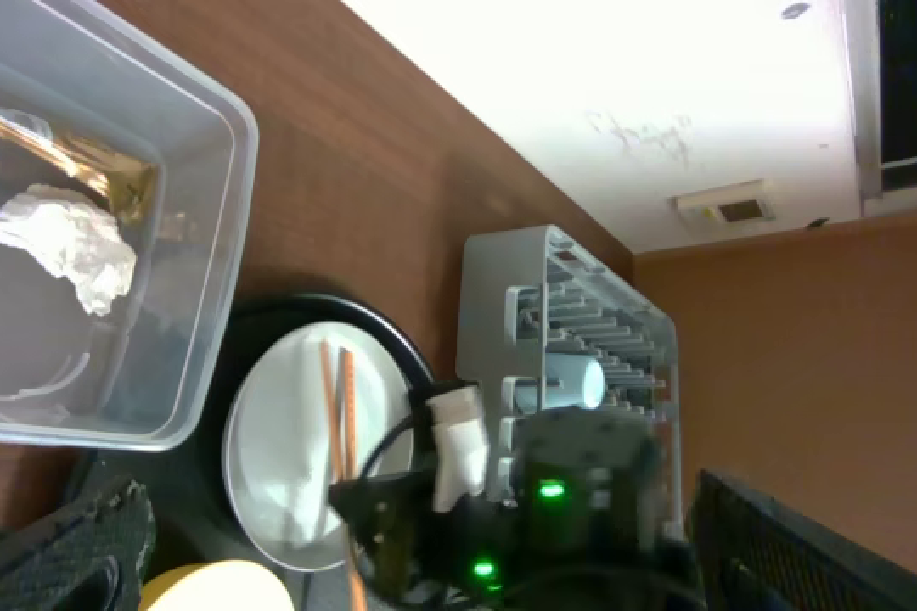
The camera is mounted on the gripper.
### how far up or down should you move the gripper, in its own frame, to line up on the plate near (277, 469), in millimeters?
218mm down

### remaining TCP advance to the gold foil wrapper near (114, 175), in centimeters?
about 24.1cm

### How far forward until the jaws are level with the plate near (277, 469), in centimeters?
about 24.5cm

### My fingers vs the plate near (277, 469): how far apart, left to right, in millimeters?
109mm to the left

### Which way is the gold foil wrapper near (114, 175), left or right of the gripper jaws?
left

